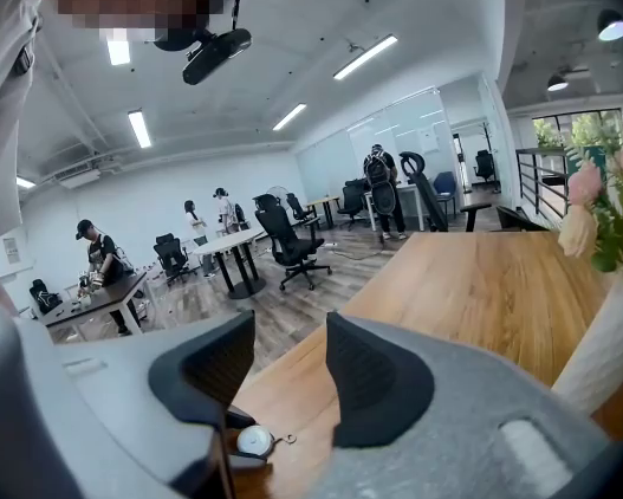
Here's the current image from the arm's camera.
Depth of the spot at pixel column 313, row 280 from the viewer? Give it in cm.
About 218.8 centimetres.
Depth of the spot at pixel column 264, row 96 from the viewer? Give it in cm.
About 328.9 centimetres.
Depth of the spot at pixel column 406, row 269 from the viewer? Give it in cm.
About 53.0 centimetres.
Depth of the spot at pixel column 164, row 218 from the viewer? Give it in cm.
About 334.6 centimetres.
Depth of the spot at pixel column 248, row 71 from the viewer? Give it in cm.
About 228.1 centimetres.
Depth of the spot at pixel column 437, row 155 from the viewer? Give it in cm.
About 267.1 centimetres.
